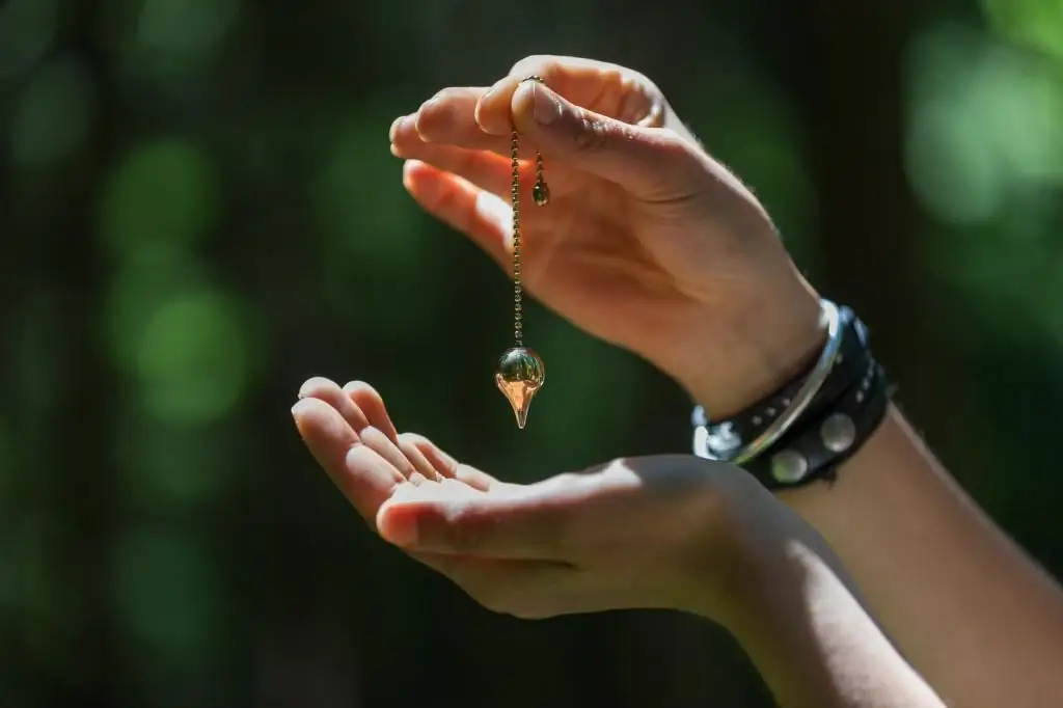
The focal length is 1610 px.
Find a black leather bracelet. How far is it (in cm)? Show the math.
Location: (814, 426)
Edges: (708, 457), (882, 372)
Apparent size = sqrt((882 - 708)^2 + (457 - 372)^2) = 194 px
Actual size: about 6.6 cm
Distance = focal length * actual size / apparent size = 1610 * 6.6 / 194 = 54.8 cm
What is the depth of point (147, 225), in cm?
73.2
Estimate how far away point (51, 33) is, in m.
0.716
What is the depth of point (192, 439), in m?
0.734
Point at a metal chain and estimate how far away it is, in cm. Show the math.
Location: (516, 205)
Edges: (516, 345), (533, 75)
Apparent size = sqrt((533 - 516)^2 + (345 - 75)^2) = 271 px
Actual size: about 8.7 cm
Distance = focal length * actual size / apparent size = 1610 * 8.7 / 271 = 51.7 cm
